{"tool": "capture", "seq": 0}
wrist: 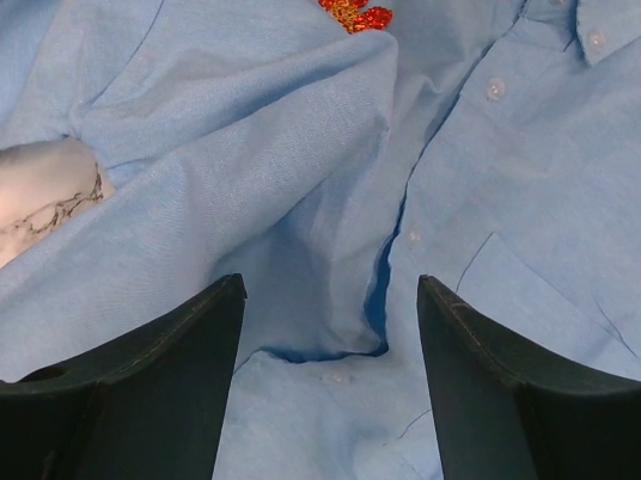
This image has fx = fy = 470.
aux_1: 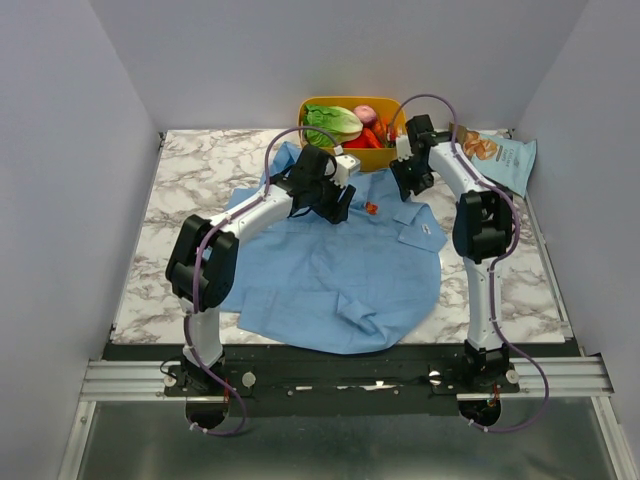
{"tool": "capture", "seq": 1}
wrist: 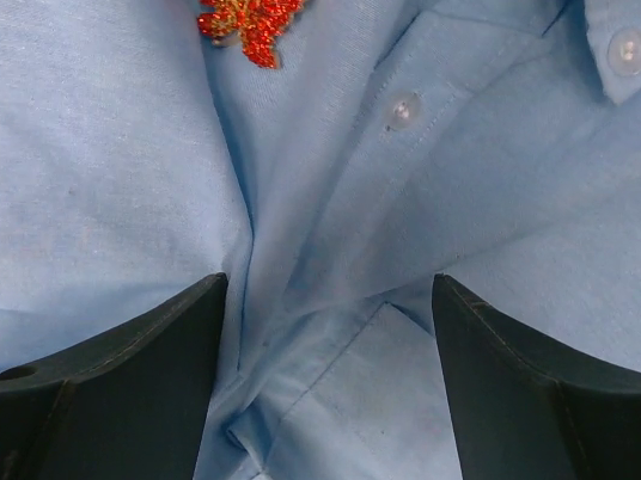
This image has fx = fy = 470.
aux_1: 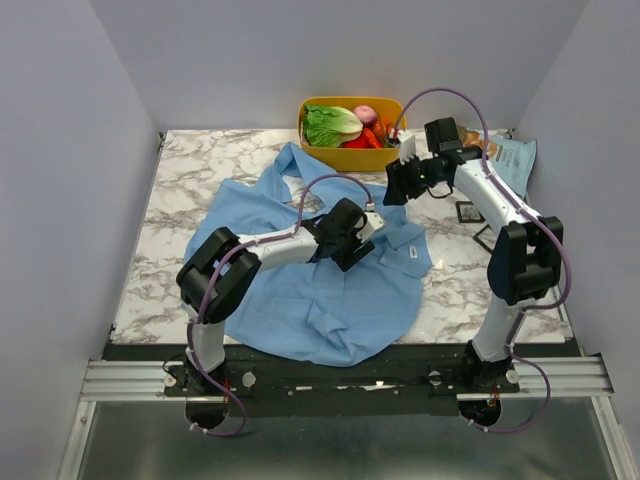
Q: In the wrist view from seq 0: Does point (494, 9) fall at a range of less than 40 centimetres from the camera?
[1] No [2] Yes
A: [2] Yes
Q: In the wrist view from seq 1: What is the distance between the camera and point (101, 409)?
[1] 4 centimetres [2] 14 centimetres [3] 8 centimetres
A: [3] 8 centimetres
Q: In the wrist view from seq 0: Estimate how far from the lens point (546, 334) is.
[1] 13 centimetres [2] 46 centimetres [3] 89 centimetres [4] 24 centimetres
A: [4] 24 centimetres
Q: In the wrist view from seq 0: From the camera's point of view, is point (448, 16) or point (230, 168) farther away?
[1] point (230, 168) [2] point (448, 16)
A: [2] point (448, 16)
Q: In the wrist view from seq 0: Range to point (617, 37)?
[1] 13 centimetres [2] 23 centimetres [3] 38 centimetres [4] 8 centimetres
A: [2] 23 centimetres
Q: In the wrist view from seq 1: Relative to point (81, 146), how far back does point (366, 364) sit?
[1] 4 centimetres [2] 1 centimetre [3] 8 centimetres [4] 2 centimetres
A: [4] 2 centimetres
